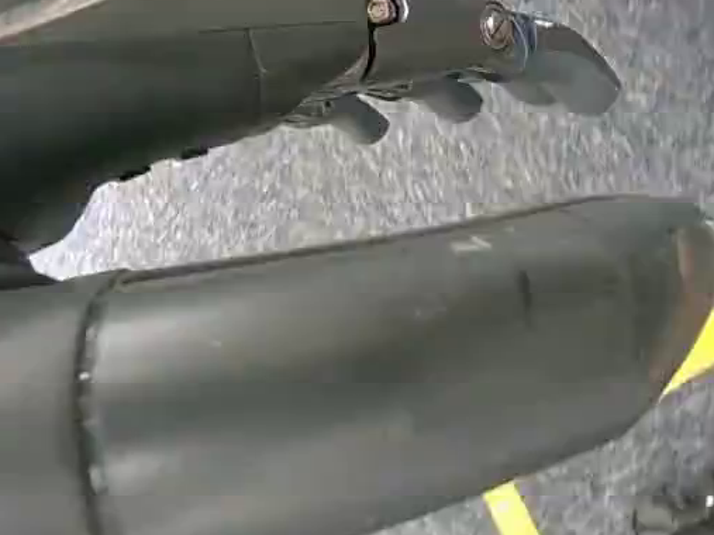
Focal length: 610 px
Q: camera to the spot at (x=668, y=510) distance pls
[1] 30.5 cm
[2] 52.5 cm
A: 2
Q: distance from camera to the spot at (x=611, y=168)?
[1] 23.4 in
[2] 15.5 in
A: 1
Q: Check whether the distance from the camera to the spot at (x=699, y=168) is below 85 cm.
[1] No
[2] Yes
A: 2
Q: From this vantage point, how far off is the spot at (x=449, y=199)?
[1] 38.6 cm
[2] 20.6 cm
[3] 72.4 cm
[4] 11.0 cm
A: 3
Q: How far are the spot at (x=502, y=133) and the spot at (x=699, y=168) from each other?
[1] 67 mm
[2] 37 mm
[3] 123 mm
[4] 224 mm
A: 4
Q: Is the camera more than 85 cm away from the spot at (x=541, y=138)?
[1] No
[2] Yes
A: 1
